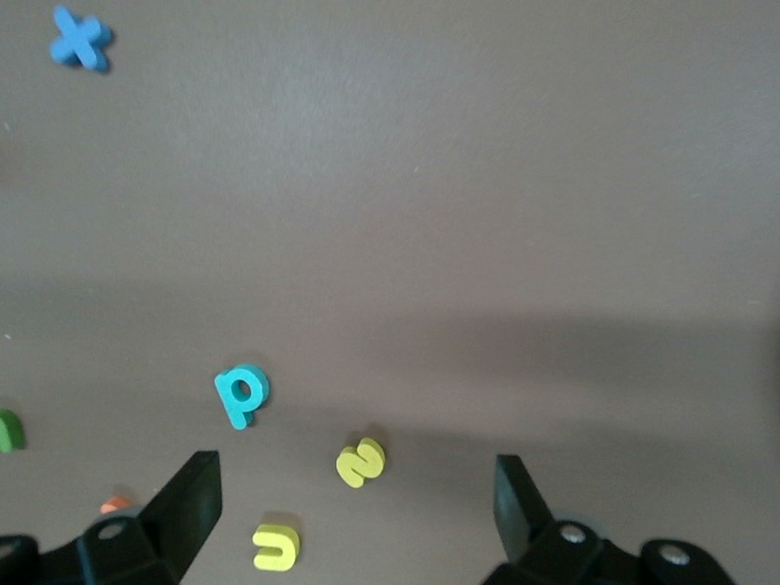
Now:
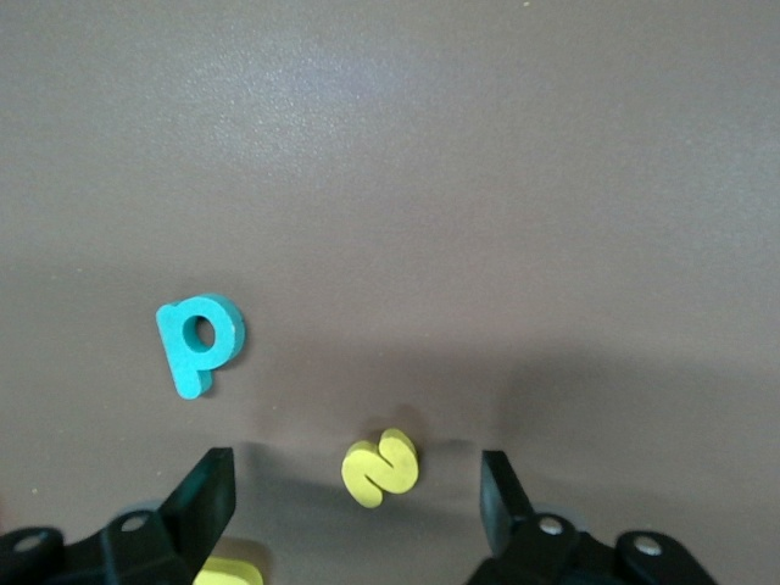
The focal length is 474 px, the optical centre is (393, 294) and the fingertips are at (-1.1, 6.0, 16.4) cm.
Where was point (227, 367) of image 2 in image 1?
[261, 408]
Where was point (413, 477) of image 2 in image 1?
[380, 467]
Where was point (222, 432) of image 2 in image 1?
[262, 447]
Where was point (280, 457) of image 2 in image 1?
[300, 459]
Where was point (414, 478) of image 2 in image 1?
[381, 468]
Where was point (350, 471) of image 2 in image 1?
[342, 466]
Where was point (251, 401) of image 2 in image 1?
[278, 427]
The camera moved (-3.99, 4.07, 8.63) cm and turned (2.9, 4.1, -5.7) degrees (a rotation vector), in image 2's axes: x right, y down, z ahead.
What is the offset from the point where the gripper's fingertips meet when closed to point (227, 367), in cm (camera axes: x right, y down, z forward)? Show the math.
Match in image 1: (261, 408)
Lens distortion: small
With the camera's turn undone = (261, 408) rotated by (-2.9, -4.1, 5.7) degrees = (209, 421)
Shift in y = 421 - 367 = 54 px
Pixels from centre = 421 - 294 = 127 px
Depth = (focal length × move down - pixels from centre × move ahead) / shift = (474 × 4.07 - 127 × 8.63) / 54 = (1929.18 - 1096.01) / 54 = 833.17 / 54 = 15.4 cm
Right of the camera = (x - centre x) × depth / focal length = (227 - 393) × 15.4 / 474 = -5.4 cm
Down from the camera = (y - centre y) × depth / focal length = (367 - 294) × 15.4 / 474 = 2.4 cm
From the fingertips = (right, down, depth) - fingertips = (-5.4, 2.4, 15.4) - (-1.1, 6.0, 16.4) = (-4.3, -3.6, -1.0) cm
Would closing now pinch that exact spot? no
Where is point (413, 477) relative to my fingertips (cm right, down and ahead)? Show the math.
Match in image 1: (380, 467)
Lens distortion: small
With the camera's turn undone = (380, 467) rotated by (-2.9, -4.1, 5.7) degrees = (327, 492)
Shift in x = 327 - 413 = -86 px
Pixels from centre = 327 - 393 = -66 px
Depth = (focal length × move right - pixels from centre × move ahead) / shift = (474 × (-3.99) - (-66) × 8.63) / (-86) = (-1891.26 - (-569.58)) / (-86) = -1321.68 / (-86) = 15.4 cm
Right of the camera = (x - centre x) × depth / focal length = (413 - 393) × 15.4 / 474 = 0.6 cm
Down from the camera = (y - centre y) × depth / focal length = (477 - 294) × 15.4 / 474 = 5.9 cm
From the fingertips = (right, down, depth) - fingertips = (0.6, 5.9, 15.4) - (-1.1, 6.0, 16.4) = (1.7, -0.1, -1.0) cm
Would closing now pinch that exact spot? yes
